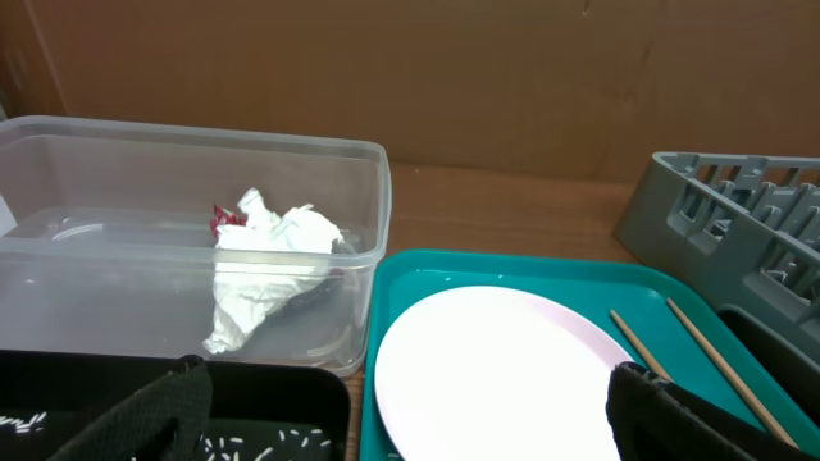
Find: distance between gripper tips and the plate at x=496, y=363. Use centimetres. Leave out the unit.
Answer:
22.6
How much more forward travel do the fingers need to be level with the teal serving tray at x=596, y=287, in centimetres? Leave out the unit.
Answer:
26.7
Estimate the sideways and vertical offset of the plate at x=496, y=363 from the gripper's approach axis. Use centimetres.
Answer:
right 6.3, then down 14.7
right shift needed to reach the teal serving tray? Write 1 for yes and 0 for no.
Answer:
1
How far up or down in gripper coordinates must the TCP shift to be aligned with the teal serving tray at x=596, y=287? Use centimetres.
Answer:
down 15.3
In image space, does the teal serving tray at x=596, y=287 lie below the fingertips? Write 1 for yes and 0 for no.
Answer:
0
